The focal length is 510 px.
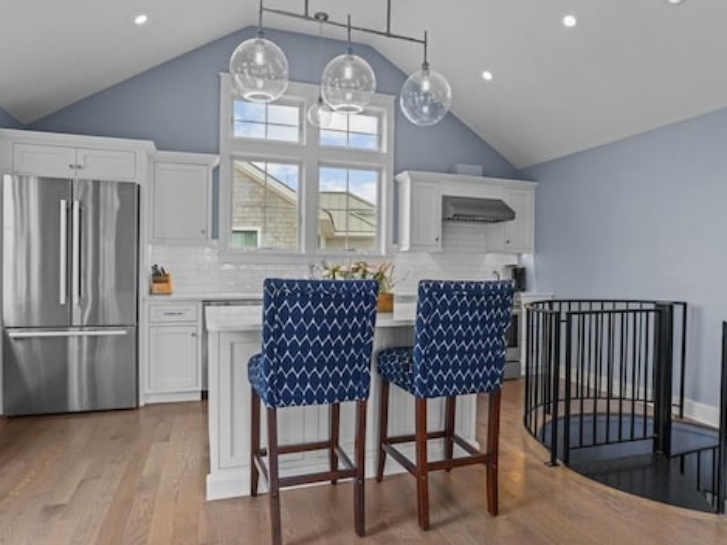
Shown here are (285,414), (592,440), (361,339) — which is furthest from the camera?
(592,440)

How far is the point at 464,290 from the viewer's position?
241 cm

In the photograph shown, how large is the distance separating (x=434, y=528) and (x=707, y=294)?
326 centimetres

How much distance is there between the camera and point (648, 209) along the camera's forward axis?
4758 mm

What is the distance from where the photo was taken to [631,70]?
13.9 ft

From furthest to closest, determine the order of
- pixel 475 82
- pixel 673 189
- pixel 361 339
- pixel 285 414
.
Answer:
1. pixel 475 82
2. pixel 673 189
3. pixel 285 414
4. pixel 361 339

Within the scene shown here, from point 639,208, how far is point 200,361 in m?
4.29

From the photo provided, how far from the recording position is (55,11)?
3.38m

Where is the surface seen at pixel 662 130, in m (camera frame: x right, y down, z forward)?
(2.68, -1.27, 4.62)

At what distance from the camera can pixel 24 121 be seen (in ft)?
15.1

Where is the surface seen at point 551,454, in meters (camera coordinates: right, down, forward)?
(1.19, 1.16, 3.27)

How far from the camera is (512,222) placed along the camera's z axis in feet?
20.3

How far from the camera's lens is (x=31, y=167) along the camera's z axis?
410 cm

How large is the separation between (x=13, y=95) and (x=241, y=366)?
319cm

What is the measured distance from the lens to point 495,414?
254 cm

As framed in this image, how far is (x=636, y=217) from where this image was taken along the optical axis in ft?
16.0

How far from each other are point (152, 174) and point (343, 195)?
2.01 m

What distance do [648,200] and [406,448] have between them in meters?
3.38

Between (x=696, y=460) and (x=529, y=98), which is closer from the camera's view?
(x=696, y=460)

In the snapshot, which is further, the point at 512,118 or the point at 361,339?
the point at 512,118

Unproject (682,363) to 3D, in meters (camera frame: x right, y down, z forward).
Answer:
(2.63, 0.75, 4.25)

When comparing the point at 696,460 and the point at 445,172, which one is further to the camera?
the point at 445,172

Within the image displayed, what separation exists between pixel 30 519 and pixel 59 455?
866 millimetres
